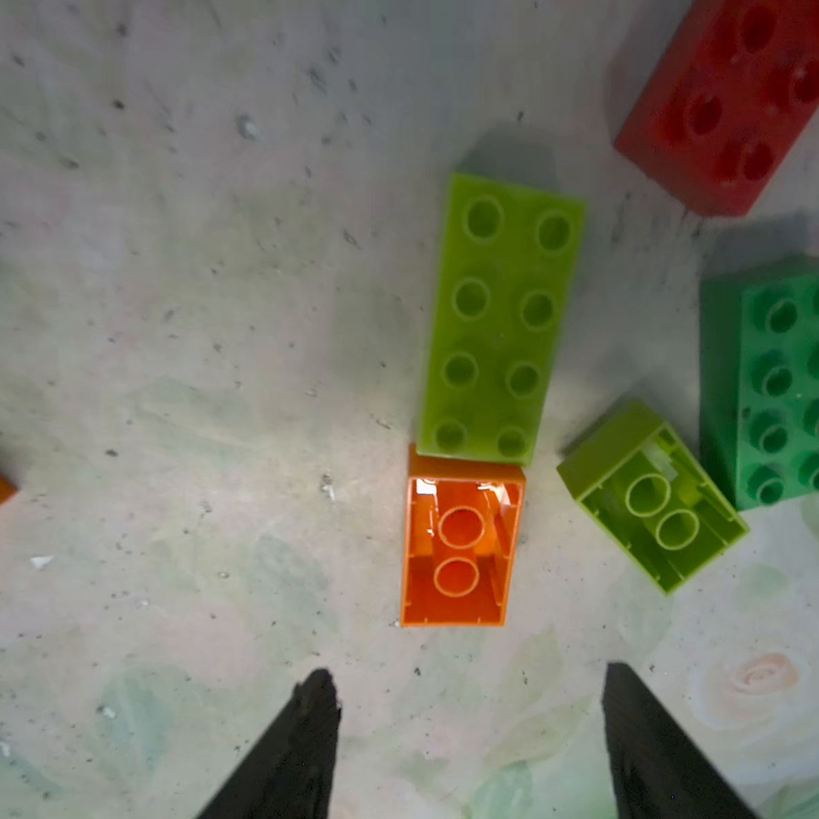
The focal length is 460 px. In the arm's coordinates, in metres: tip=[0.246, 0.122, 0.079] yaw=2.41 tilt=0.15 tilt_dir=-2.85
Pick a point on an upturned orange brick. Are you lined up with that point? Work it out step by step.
Upturned orange brick: at (459, 540)
Where the gripper would land: (451, 558)
Error right in the image ≈ 0.002 m
Error up in the image ≈ 0.006 m
Image right, in the arm's axes = (cos(yaw), sin(yaw)) = (cos(2.41), sin(2.41)) = (-0.744, 0.668)
Image up, in the arm's axes = (-sin(yaw), cos(yaw)) = (-0.668, -0.744)
Move = error right · image right + error up · image up = 0.002 · (-0.744, 0.668) + 0.006 · (-0.668, -0.744) = (-0.005, -0.003) m
Target = tip + move = (0.246, 0.122) + (-0.005, -0.003) = (0.241, 0.119) m
Distance to move = √((-0.005)² + (-0.003)²) = 0.006 m
Lined up (within 0.02 m)? 0.006 < 0.02, so yes
